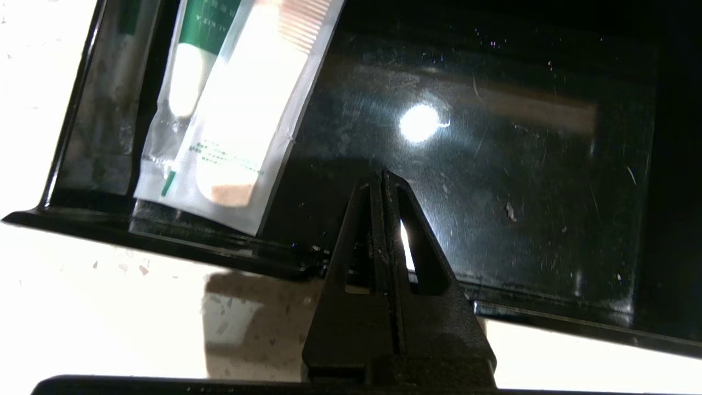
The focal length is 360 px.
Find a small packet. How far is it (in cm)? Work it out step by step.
Location: (218, 187)
Edge pixels: (206, 84), (297, 119)
Size in pixels = sqrt((297 - 206)^2 + (119 - 84)^2) = 97 px
Physical size ≈ 3.7 cm
Distance = focal length * physical size / size in pixels = 360 * 3.7 / 97 = 13.7 cm
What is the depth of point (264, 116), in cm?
13.7
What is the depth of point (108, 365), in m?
0.14
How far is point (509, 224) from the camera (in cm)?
14.2
